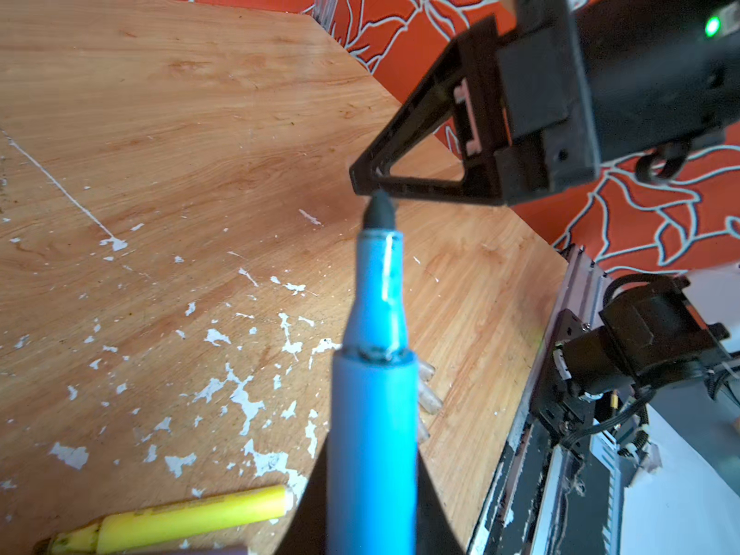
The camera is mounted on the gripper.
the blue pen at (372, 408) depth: 4.8 cm
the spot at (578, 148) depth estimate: 9.8 cm
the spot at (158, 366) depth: 21.3 cm
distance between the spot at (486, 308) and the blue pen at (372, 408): 38.2 cm
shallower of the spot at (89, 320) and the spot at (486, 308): the spot at (89, 320)
